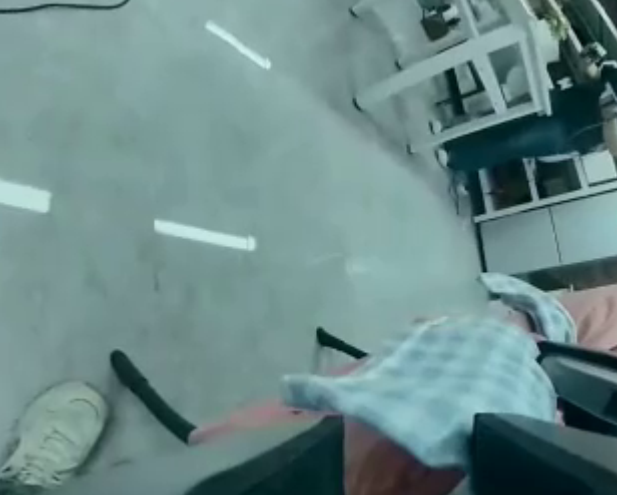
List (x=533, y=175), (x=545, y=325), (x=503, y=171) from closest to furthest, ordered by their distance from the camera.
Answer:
1. (x=545, y=325)
2. (x=533, y=175)
3. (x=503, y=171)

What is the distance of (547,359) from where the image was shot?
168 millimetres

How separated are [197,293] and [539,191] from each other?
2634 millimetres

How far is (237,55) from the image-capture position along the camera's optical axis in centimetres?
83.0

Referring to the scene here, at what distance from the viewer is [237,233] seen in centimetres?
72.8

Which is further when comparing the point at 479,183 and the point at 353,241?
the point at 479,183

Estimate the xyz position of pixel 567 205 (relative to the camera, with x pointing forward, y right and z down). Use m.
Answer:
(1.804, 1.994, -0.377)

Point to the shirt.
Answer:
(435, 367)

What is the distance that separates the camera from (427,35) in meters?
2.54

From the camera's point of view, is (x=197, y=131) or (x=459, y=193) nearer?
(x=197, y=131)

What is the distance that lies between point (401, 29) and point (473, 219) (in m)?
1.67

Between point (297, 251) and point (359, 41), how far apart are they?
1.25m

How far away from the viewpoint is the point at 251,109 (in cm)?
83.5

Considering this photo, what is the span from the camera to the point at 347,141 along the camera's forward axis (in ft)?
3.77

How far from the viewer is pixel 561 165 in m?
1.98

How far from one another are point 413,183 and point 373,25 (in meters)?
1.03

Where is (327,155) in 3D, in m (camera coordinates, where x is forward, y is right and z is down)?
(1.036, 0.057, -0.315)

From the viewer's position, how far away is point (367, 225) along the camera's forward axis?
111.8 cm
